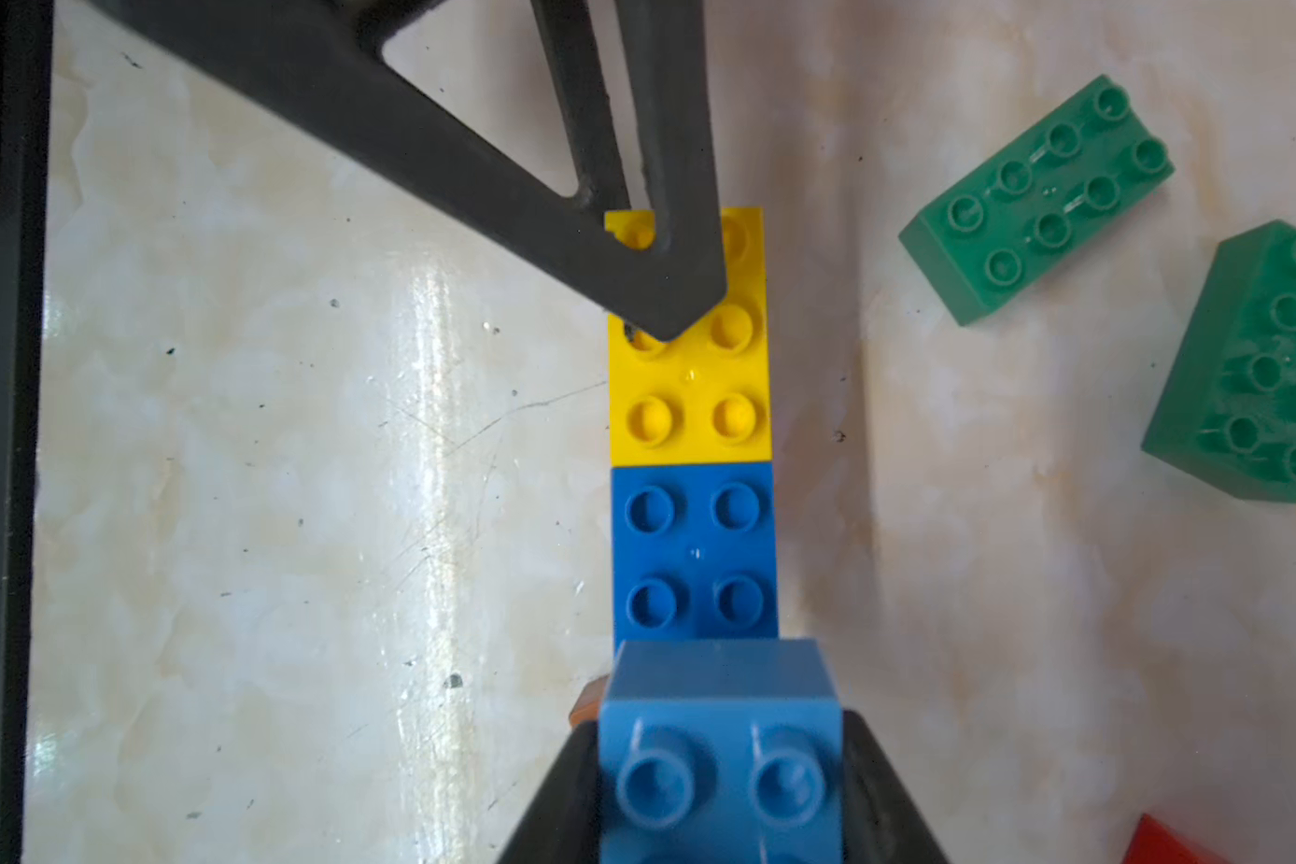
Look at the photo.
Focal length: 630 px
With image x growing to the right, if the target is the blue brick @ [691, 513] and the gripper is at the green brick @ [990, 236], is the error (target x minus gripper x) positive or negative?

negative

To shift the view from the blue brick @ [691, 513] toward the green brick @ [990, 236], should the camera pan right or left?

right

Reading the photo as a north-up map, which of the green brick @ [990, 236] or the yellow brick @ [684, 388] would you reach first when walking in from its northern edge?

the green brick

